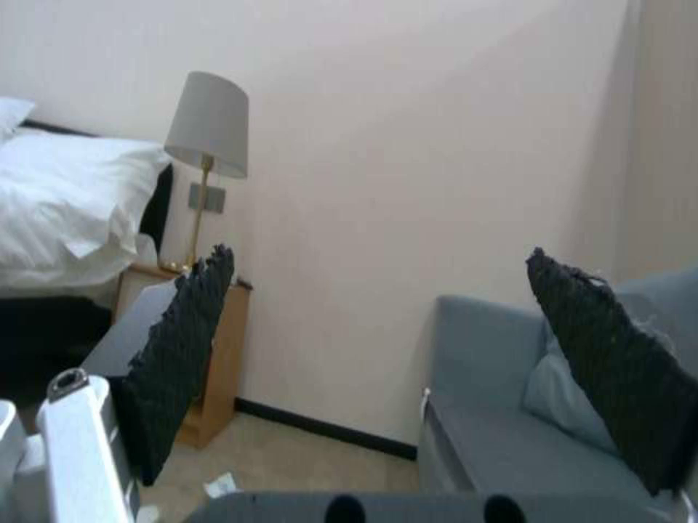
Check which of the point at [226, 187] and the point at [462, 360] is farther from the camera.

Looks like the point at [226, 187].

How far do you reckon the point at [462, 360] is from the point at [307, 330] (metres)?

The distance is about 0.69 metres.

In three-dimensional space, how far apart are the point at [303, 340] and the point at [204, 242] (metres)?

0.60 metres or so.

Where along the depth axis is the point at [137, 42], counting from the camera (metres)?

The depth is 1.76 metres.

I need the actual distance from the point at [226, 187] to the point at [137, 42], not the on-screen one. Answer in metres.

My estimate is 0.72 metres.

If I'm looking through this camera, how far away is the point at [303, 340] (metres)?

Roughly 1.64 metres from the viewpoint.

